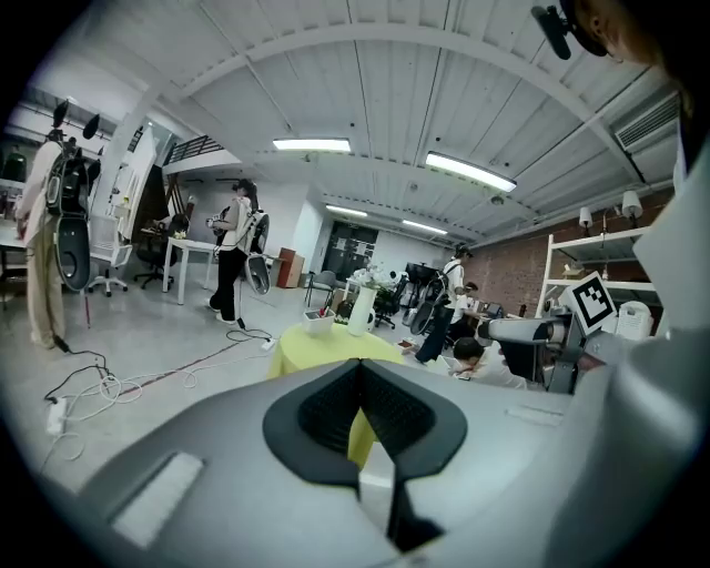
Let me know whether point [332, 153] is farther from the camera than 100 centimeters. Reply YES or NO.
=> YES.
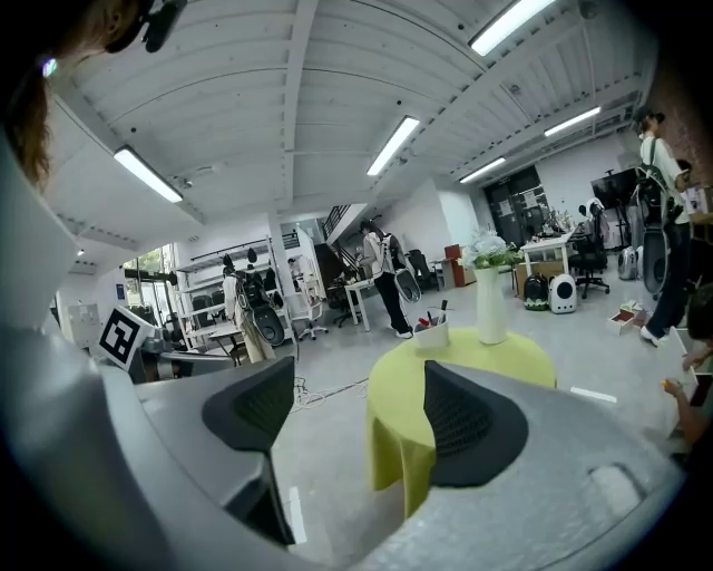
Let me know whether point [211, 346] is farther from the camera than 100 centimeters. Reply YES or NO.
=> YES.
